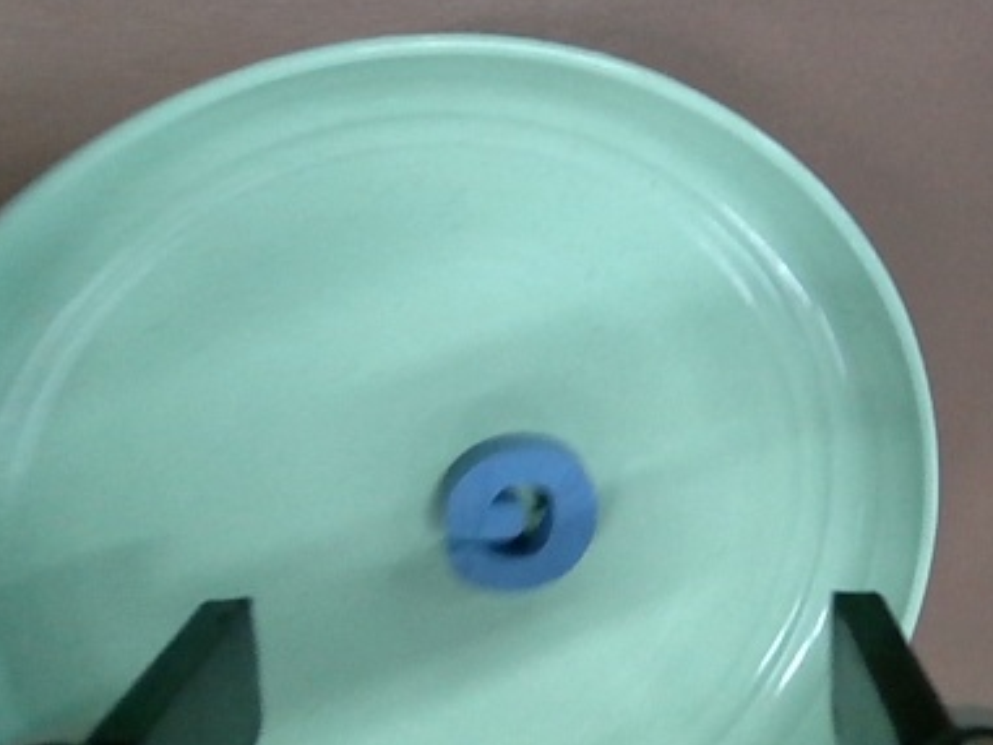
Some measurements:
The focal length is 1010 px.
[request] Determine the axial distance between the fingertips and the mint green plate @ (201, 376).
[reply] 2.4 cm
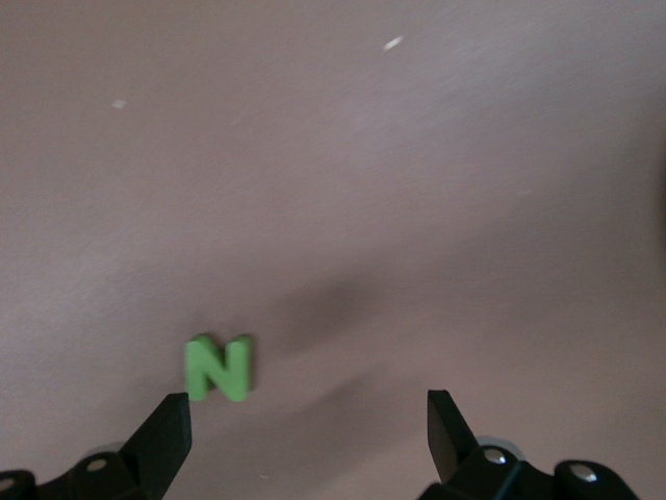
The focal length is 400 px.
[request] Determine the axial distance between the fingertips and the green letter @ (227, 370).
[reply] 4.0 cm
